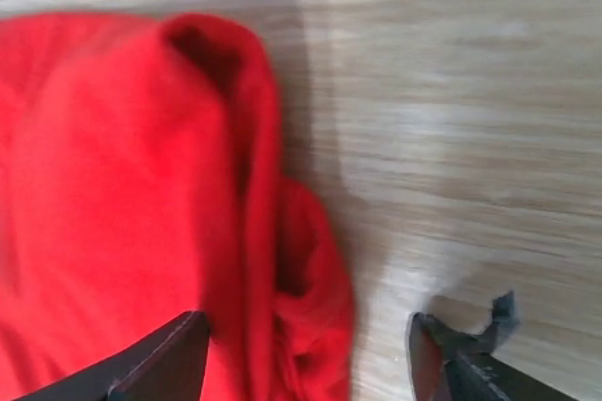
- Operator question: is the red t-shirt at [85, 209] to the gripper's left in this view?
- Yes.
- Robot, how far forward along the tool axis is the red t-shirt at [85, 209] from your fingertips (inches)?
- Estimated 1.7 inches.
